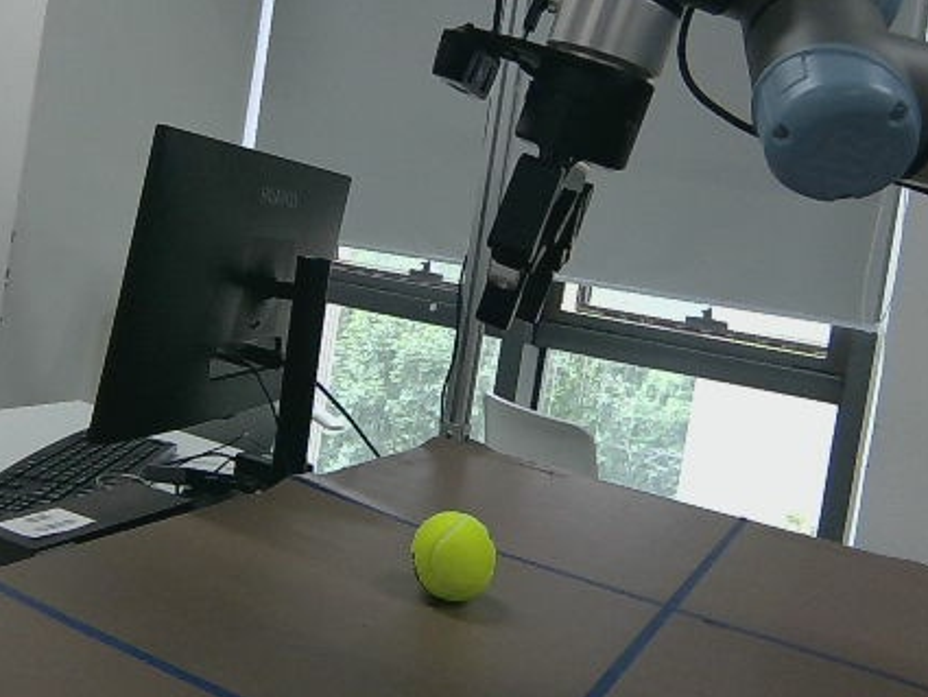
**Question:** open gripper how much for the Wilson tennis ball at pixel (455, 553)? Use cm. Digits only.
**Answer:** 6.3

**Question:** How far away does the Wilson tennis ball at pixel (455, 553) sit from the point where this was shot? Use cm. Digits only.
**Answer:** 78.2

